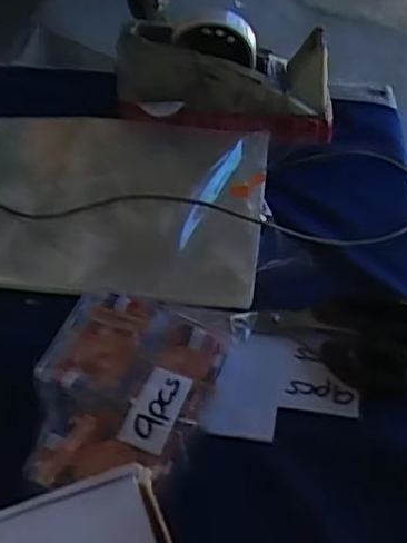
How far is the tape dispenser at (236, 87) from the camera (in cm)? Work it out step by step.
Endpoints: (116, 78), (329, 86)
True size ≈ 20.9 cm
Size in the image = √((329 - 116)² + (86 - 78)²) = 213 px
Focal length ≈ 680 px
Depth = focal length × true size / size in the image = 680 × 20.9 / 213 = 66.7 cm
